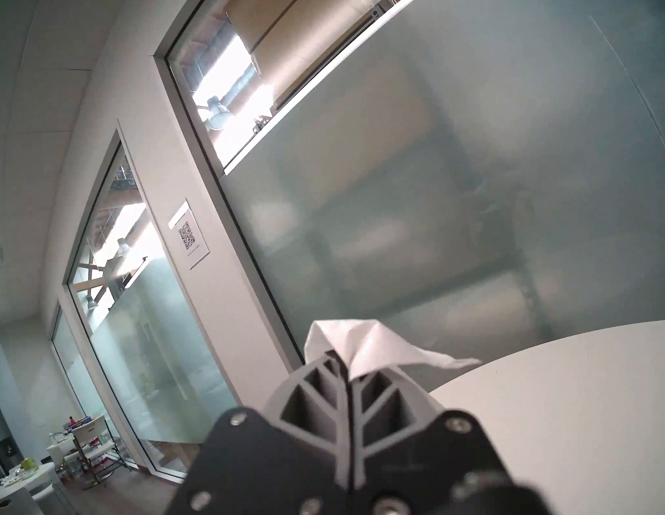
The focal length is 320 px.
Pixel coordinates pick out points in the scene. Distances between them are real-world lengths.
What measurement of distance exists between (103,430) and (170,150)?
444.9 centimetres

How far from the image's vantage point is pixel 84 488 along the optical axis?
3518mm

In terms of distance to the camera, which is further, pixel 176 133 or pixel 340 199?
pixel 176 133

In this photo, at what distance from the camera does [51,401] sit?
4354 millimetres

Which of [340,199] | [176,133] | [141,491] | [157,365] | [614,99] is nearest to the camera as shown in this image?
[614,99]

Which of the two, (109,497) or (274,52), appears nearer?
(274,52)

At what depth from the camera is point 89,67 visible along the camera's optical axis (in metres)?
1.715

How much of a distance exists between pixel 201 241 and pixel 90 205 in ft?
5.086

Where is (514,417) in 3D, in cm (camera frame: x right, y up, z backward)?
(36.2, -31.7, -55.6)

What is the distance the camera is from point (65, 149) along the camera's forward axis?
224.7 centimetres

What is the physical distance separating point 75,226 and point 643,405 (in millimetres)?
3489

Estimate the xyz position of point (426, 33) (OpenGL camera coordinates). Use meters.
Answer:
(0.258, 0.629, -0.812)

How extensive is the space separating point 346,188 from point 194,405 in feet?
6.692

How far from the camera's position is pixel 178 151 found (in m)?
1.397

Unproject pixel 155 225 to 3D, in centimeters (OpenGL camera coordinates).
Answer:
(-95.9, 18.0, -165.8)

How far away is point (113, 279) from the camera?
257.1cm

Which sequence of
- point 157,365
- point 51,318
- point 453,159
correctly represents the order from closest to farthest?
point 453,159
point 157,365
point 51,318

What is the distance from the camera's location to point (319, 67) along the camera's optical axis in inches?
41.38

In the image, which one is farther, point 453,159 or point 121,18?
point 121,18

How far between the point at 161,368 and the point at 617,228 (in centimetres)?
284.9

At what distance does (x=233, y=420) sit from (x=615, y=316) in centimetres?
98.3

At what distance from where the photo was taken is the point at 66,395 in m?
4.578

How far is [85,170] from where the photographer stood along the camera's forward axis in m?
2.087
